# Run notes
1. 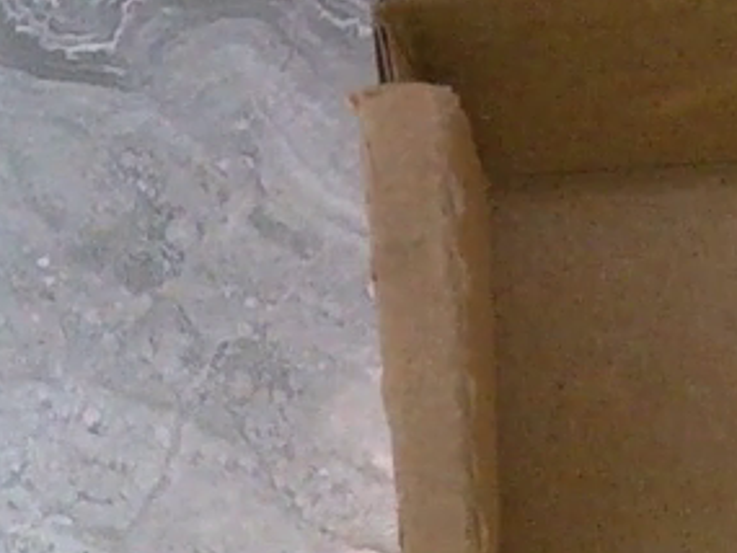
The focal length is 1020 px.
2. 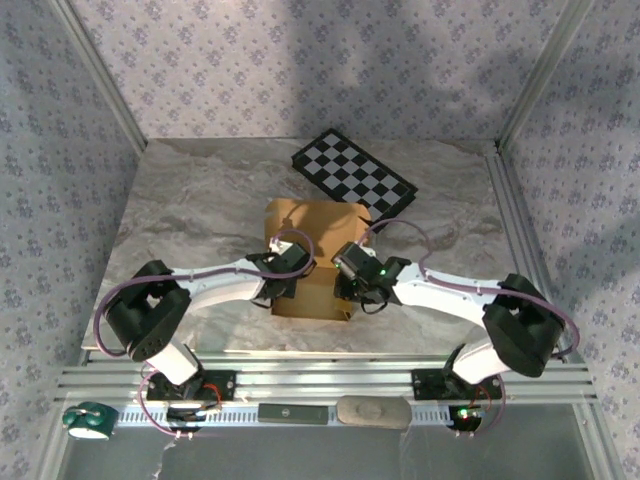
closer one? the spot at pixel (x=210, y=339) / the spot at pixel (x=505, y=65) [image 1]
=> The spot at pixel (x=505, y=65).
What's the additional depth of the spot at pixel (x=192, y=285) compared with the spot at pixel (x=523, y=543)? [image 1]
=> 2.3 cm.
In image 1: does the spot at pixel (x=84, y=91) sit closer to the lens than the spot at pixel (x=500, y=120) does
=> No.
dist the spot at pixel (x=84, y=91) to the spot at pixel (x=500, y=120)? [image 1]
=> 6.0 cm.
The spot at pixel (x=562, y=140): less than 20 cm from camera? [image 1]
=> Yes.
